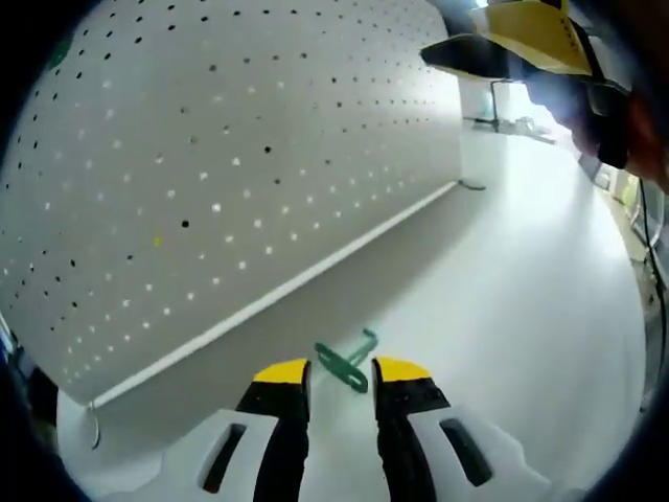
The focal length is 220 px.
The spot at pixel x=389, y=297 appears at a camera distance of 180 millimeters.
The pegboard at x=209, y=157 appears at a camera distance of 122 millimeters.
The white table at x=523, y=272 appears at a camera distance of 162 millimeters.
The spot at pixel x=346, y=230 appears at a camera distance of 230 millimeters.
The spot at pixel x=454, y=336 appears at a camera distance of 136 millimeters.
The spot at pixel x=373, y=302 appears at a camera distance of 178 millimeters.
